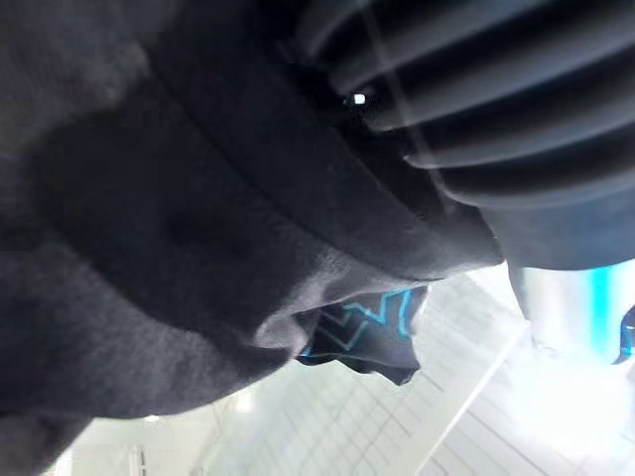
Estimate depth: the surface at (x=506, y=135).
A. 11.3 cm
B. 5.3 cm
B
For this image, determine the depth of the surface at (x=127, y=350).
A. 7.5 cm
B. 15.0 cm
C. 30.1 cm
A
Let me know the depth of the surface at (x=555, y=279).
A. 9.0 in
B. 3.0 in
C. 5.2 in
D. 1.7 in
B
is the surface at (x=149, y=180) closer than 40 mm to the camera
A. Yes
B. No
B
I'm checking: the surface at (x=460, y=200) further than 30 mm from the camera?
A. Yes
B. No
A
